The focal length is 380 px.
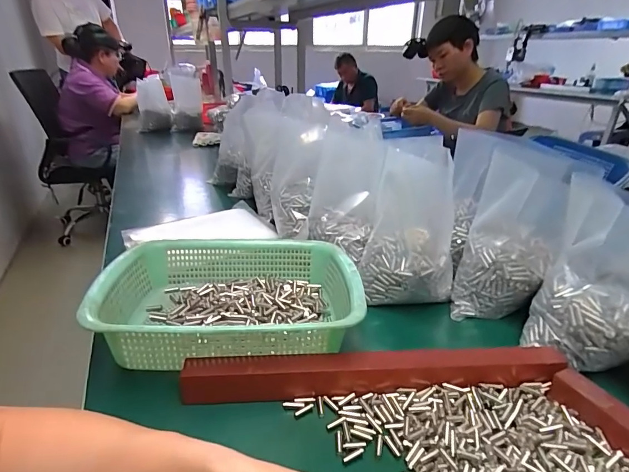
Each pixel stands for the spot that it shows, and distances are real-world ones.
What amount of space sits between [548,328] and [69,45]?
223.2 centimetres

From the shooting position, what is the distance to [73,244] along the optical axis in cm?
226.7

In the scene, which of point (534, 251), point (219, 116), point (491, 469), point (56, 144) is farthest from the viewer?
point (56, 144)

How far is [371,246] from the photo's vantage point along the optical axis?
0.546m

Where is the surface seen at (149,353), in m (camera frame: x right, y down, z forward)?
(-0.164, 0.117, 0.380)

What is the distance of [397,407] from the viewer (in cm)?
37.9

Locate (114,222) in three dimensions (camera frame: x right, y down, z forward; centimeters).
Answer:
(-40.9, -2.7, 77.8)

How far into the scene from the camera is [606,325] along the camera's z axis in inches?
15.50

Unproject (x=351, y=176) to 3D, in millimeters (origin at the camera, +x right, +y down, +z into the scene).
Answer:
(61, -100, 635)

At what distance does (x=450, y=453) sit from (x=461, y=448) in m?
0.011

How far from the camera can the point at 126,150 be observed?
150.8 centimetres

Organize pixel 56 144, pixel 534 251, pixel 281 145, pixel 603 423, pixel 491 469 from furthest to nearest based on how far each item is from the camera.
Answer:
pixel 56 144 > pixel 281 145 > pixel 534 251 > pixel 603 423 > pixel 491 469

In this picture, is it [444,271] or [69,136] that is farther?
[69,136]

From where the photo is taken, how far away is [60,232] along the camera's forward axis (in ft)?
7.396

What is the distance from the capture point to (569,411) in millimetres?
371

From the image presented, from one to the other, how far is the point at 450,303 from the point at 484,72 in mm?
1160

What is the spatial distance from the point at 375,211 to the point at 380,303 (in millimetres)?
142

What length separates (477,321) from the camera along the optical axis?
20.86 inches

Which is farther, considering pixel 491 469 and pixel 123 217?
pixel 123 217

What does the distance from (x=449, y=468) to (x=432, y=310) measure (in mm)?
252

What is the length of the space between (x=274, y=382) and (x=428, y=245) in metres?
0.290

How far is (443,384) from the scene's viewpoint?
39.6 cm
